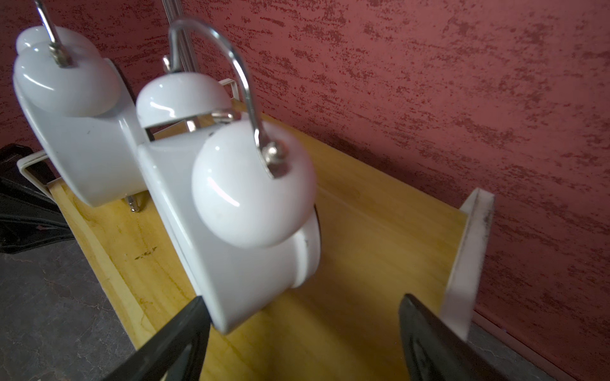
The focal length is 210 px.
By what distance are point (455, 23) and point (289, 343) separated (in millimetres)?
336

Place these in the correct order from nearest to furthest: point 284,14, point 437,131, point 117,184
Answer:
point 117,184 < point 437,131 < point 284,14

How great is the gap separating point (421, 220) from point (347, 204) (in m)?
0.056

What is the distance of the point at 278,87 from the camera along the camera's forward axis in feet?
1.593

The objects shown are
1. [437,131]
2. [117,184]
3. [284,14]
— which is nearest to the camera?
[117,184]

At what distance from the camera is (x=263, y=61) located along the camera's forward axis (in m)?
0.473

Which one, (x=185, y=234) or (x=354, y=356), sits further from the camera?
(x=354, y=356)

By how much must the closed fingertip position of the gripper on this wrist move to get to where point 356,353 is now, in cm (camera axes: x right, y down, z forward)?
(2.7, 2.8, 1.3)

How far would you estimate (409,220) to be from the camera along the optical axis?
0.533ft

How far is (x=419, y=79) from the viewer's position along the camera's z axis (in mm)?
297

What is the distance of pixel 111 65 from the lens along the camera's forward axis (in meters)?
0.116

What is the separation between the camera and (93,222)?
15.7cm

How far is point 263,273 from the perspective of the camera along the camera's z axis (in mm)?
72

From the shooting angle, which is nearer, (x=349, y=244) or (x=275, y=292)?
(x=275, y=292)

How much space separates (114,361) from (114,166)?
43.3 centimetres

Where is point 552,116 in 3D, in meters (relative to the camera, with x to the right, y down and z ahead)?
(0.276, -0.071, 0.234)

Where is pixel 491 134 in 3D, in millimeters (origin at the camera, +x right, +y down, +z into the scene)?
(246, -63, 277)

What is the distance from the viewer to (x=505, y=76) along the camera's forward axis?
0.788ft

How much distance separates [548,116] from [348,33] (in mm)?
264

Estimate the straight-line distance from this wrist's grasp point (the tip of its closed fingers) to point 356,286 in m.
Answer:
0.048

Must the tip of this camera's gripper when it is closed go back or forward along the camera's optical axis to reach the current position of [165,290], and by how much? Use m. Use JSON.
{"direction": "forward", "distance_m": 0.032}

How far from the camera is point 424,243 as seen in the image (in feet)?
0.494

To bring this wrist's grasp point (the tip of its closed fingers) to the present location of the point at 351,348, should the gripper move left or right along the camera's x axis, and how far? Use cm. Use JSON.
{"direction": "right", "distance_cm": 2.5}

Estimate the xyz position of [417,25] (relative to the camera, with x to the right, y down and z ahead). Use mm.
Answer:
(145, -187, 267)

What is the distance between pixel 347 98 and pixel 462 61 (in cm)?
16.9

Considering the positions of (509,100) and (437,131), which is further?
(437,131)

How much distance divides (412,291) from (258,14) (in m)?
0.492
